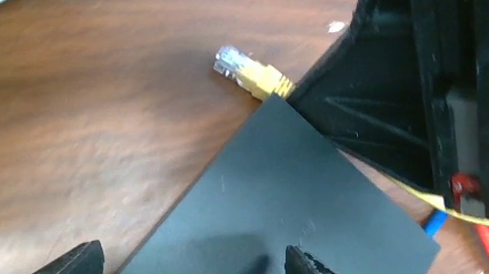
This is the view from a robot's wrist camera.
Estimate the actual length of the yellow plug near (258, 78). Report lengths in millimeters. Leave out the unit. 36
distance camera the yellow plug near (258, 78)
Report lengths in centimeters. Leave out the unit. 18.8
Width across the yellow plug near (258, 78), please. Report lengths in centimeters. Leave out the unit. 1.3
